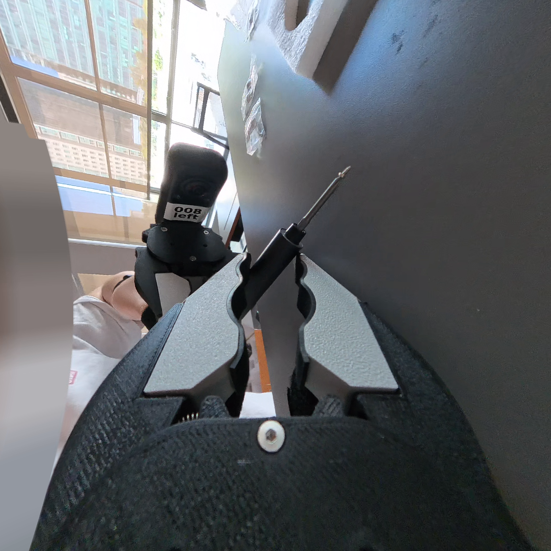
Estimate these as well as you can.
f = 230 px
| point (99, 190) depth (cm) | 359.8 |
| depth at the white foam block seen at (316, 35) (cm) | 15.2 |
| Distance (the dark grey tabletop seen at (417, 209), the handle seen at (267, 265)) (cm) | 7.7 |
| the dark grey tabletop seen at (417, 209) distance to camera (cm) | 9.4 |
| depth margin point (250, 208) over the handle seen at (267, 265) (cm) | 14.3 |
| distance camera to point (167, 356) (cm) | 7.2 |
